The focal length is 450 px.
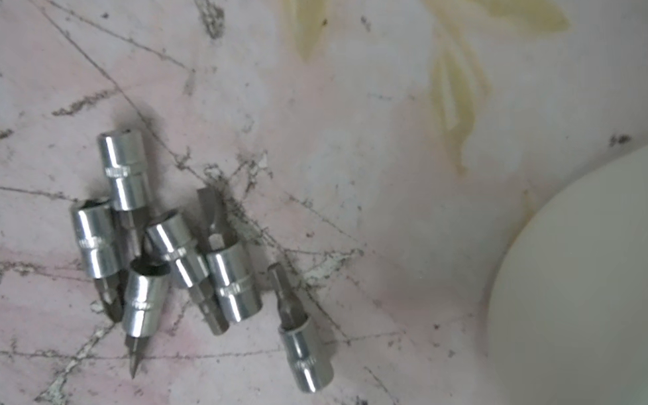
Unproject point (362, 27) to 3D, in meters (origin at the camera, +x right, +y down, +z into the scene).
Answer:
(0.009, -0.039, 0.108)

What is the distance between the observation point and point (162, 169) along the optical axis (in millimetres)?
115

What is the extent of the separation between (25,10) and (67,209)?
4.7 cm

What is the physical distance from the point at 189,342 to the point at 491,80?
0.342 ft

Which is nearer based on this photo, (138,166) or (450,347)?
(138,166)

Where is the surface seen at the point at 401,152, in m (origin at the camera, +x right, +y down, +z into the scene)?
(0.019, -0.012, 0.115)

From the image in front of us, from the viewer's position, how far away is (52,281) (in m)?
0.12

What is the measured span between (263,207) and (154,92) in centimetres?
3.9

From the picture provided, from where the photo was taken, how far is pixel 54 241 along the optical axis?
0.390ft

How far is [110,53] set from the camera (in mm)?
107

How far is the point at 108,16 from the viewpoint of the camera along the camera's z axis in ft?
0.35

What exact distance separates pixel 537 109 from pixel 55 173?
4.91 inches

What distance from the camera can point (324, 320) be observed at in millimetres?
126

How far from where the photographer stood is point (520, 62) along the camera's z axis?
0.11 meters

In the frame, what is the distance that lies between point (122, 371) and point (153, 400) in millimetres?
13

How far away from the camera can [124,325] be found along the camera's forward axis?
0.380ft

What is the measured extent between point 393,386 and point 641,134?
0.09m

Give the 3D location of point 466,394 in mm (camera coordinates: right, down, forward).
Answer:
(41, 52, 133)

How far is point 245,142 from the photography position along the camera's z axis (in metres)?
0.11
